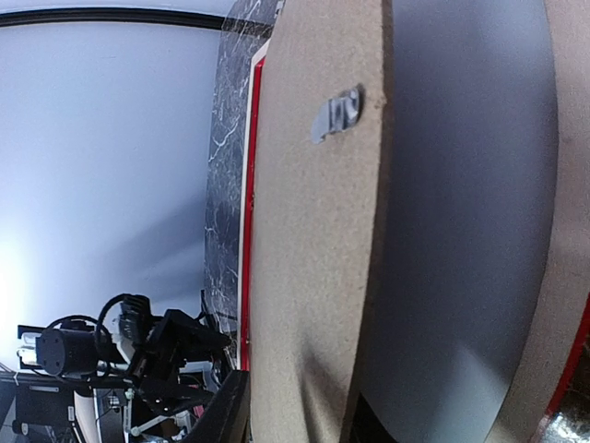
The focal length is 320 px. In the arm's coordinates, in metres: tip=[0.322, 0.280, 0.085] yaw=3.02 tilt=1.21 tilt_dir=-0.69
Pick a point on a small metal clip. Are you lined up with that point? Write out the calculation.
Small metal clip: at (338, 114)
Spot straight below the gripper: (441, 342)
Error right in the image ≈ 0.032 m (measured parallel to the ground, though from here the point appears left of the landing spot)
Error up in the image ≈ 0.075 m
Image right, in the arm's axes = (cos(yaw), sin(yaw)) = (cos(3.02), sin(3.02)) = (-0.993, 0.121)
Image up, in the arm's axes = (-sin(yaw), cos(yaw)) = (-0.121, -0.993)
Move = error right · image right + error up · image up = 0.032 · (-0.993, 0.121) + 0.075 · (-0.121, -0.993) = (-0.041, -0.071) m
Target = tip + move = (0.322, 0.280) + (-0.041, -0.071) = (0.281, 0.209) m
Distance to move = √((-0.041)² + (-0.071)²) = 0.082 m
Lined up (within 0.02 m)? 0.082 ≥ 0.02, so no
